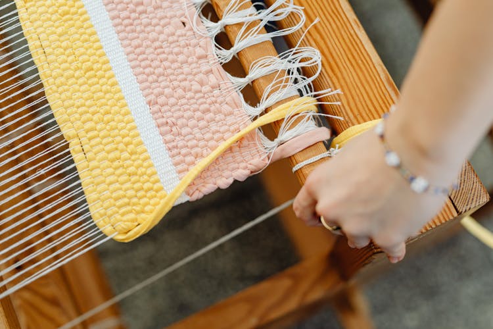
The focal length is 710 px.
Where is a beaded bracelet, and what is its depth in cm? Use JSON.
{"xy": [404, 172], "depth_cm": 46.7}
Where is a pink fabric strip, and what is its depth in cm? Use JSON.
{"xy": [300, 143], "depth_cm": 57.8}
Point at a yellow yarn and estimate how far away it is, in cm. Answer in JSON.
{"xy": [217, 152], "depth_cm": 57.7}
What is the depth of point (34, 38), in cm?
62.1
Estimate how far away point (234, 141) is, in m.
0.581
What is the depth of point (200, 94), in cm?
60.3
